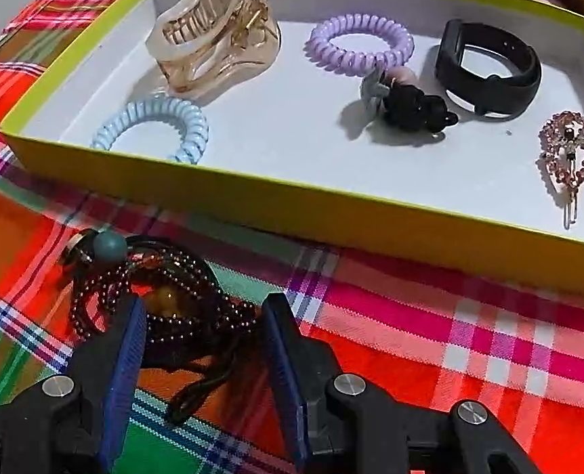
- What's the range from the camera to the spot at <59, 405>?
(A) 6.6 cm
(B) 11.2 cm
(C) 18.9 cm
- (A)
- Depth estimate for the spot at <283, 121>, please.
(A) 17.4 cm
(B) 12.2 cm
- (A)
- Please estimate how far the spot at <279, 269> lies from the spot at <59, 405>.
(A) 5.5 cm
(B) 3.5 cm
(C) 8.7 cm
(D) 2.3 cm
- (C)
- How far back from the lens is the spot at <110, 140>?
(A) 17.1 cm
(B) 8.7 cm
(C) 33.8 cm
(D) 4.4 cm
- (A)
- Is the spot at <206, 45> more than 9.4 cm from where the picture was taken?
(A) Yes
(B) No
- (A)
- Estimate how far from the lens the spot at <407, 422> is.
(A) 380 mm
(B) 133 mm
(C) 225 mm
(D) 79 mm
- (D)
